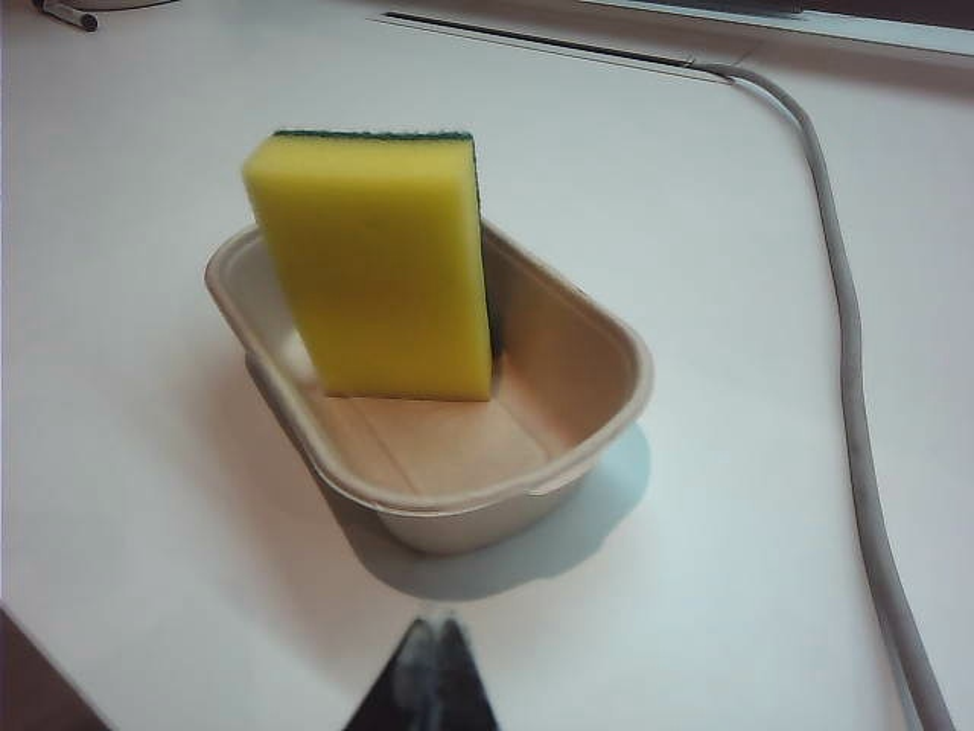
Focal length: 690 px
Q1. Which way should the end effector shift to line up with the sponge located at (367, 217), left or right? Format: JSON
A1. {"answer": "left"}

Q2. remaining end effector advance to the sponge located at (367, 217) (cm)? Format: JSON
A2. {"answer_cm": 14.9}

